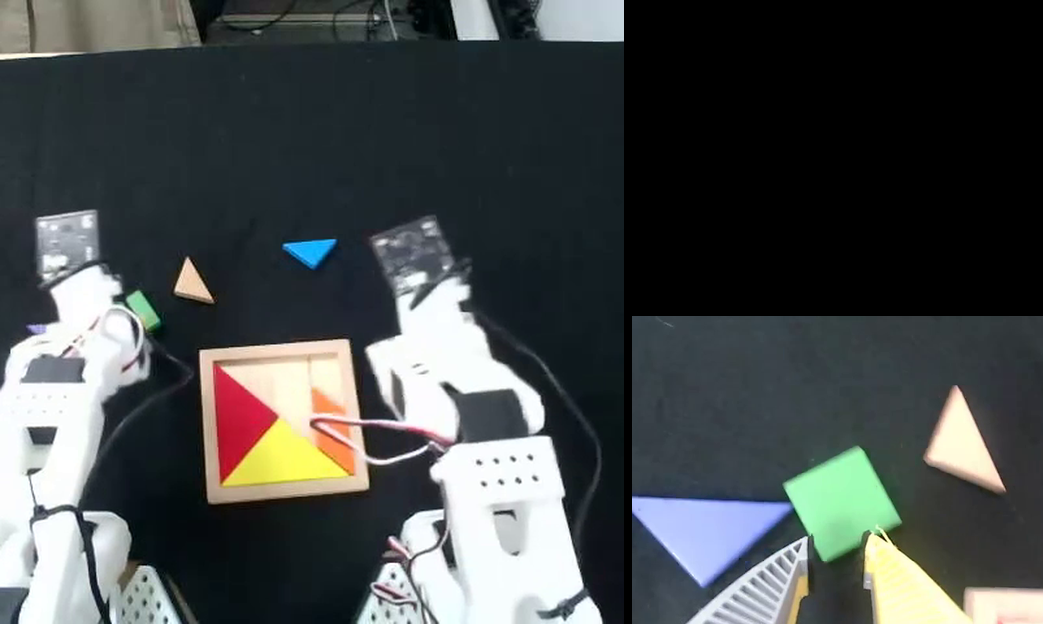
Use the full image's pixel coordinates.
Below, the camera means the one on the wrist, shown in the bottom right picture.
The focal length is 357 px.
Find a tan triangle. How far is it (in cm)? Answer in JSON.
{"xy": [964, 447], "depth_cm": 15.0}
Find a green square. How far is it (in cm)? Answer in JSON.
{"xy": [841, 502], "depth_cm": 14.3}
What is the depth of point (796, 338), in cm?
16.0
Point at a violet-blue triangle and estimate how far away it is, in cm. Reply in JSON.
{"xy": [706, 531], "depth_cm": 14.0}
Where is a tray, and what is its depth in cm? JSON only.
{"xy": [1028, 602], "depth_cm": 14.8}
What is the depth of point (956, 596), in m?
0.150
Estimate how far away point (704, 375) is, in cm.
15.6
